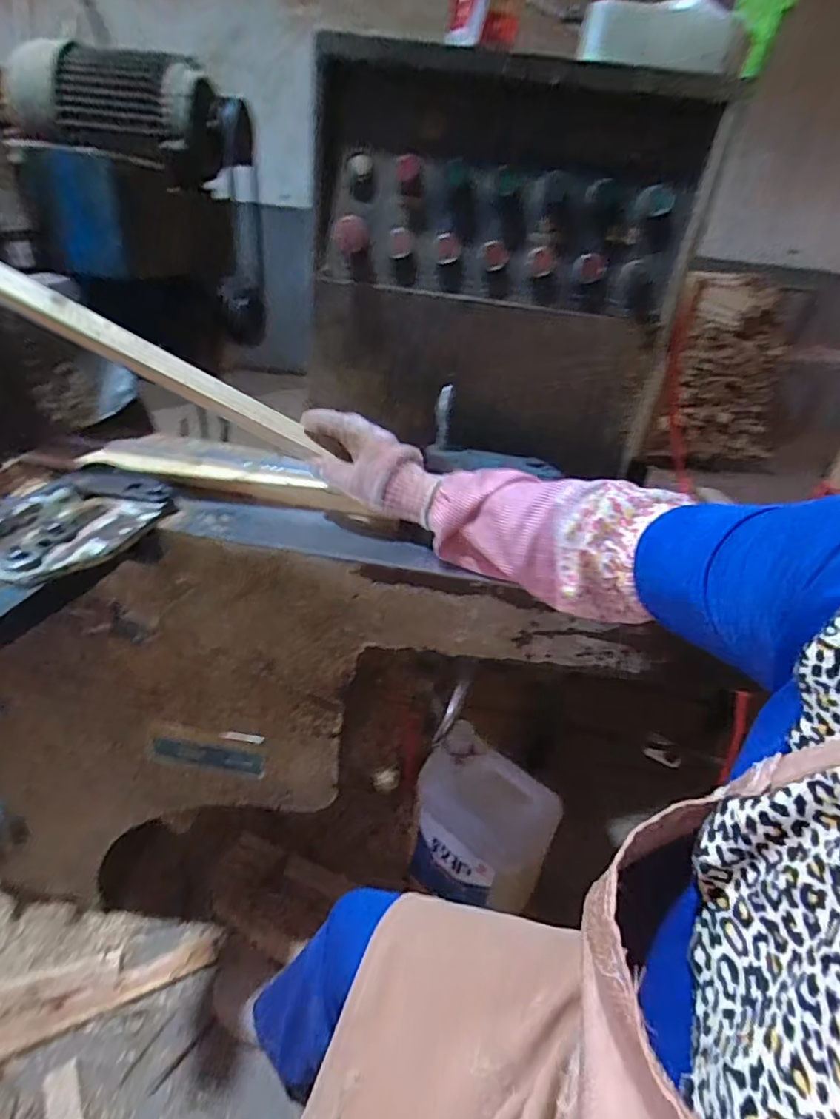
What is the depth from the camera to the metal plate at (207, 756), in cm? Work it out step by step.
Edge pixels: (151, 744), (263, 762)
Actual size across the line of sight ≈ 14.8 cm
Size in pixels = √((263 - 151)² + (762 - 744)²) = 113 px
Focal length ≈ 560 px
Distance from the camera = focal length × actual size / size in pixels = 560 × 14.8 / 113 = 73.3 cm
